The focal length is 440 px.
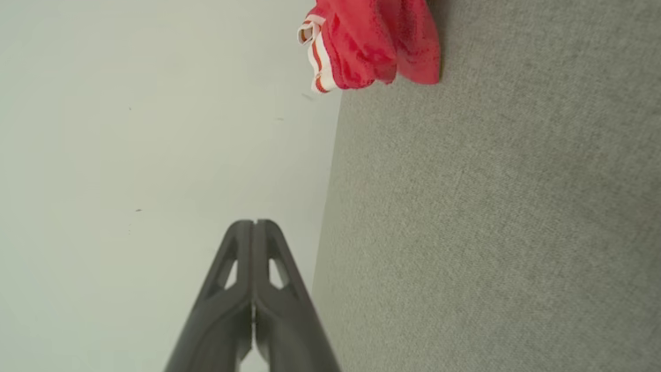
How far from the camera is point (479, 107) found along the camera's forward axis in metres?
0.20

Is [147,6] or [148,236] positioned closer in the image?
[147,6]

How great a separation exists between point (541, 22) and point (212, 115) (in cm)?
46.2

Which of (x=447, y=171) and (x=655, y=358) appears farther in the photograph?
(x=447, y=171)

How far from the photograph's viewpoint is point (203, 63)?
531mm

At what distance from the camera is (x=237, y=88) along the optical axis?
1.823 ft

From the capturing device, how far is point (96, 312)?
65.1 centimetres

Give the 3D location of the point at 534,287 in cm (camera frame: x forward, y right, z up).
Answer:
(17.0, 7.4, -3.7)

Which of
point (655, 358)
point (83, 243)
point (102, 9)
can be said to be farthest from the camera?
point (83, 243)

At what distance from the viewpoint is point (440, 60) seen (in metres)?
0.22

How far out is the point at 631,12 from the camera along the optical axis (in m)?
0.14

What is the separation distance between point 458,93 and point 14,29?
1.693 feet

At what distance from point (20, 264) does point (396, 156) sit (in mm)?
606

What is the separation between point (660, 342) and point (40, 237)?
680mm

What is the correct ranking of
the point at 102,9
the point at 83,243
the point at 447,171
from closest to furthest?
the point at 447,171, the point at 102,9, the point at 83,243

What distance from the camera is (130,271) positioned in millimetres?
635

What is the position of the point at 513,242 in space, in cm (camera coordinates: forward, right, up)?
(17.9, 7.0, -2.2)

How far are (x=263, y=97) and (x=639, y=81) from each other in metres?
0.48

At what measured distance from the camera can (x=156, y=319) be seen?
2.248ft

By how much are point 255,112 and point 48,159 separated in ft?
0.94

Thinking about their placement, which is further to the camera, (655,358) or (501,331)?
(501,331)

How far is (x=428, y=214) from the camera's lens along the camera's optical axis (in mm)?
235

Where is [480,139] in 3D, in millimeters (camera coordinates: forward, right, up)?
(198, 64, 20)
